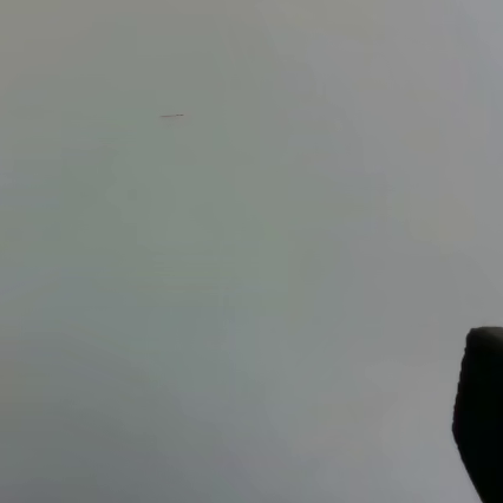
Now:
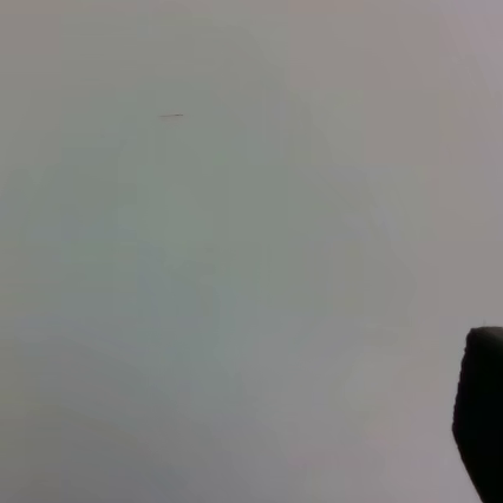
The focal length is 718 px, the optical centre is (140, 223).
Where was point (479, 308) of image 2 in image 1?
[480, 310]
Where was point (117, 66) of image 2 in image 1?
[118, 66]
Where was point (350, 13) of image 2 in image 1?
[351, 14]
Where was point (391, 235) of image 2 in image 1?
[392, 236]
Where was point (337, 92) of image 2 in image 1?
[338, 93]
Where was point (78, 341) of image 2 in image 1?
[78, 341]
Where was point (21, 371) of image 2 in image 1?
[21, 371]
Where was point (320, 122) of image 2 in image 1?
[321, 122]
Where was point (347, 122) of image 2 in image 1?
[348, 123]
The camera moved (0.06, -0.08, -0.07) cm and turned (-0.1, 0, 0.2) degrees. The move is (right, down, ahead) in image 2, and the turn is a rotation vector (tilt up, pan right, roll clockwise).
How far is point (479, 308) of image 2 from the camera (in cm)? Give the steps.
Same point in image 1: (480, 310)
Lens distortion: small
With the camera's turn undone = (480, 310) rotated by (0.1, 0, -0.2) degrees = (480, 308)
Shift in x = 480 − 479 = 1 px, too small to triangulate
Depth ≈ 38.0 cm
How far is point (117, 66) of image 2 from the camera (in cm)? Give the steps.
Same point in image 1: (118, 66)
Lens distortion: small
With the camera's turn undone = (118, 66) rotated by (0.1, 0, -0.2) degrees = (117, 65)
Shift in y = 65 − 66 = -1 px, too small to triangulate
Depth ≈ 47.1 cm
